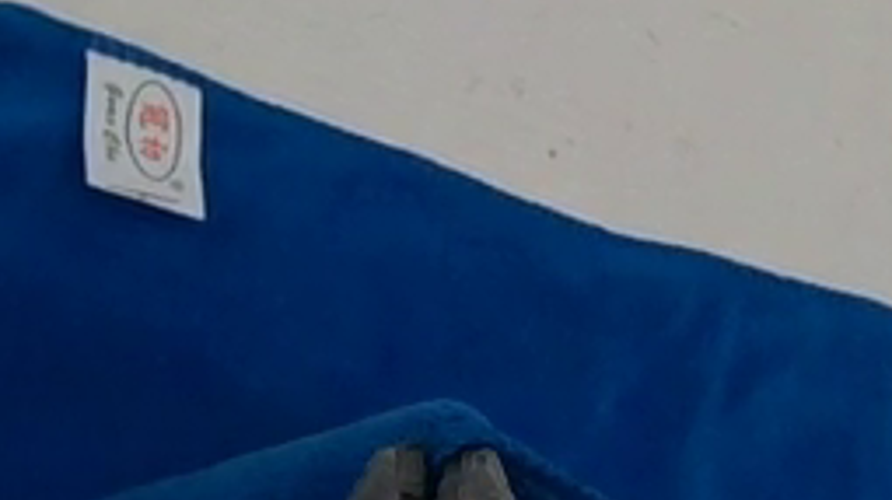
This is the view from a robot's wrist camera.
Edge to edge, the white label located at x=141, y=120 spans 2.4 cm.
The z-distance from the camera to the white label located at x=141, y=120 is 28.7 cm.
